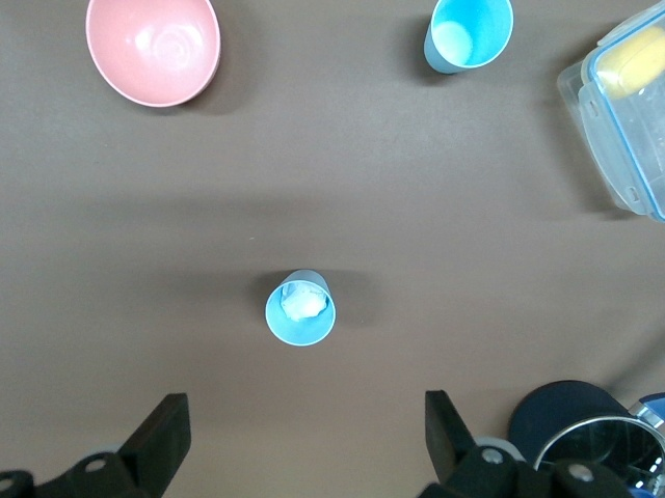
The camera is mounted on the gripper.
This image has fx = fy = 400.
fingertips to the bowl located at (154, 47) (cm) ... 44
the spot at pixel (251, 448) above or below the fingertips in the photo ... below
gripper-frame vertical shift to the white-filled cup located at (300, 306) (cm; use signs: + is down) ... 5
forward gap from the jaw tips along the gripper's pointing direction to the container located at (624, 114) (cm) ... 26
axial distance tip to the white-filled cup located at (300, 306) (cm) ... 32
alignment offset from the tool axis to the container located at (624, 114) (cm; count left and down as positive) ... (-31, -17)
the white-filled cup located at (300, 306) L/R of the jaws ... left
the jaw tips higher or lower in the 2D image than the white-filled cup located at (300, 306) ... lower
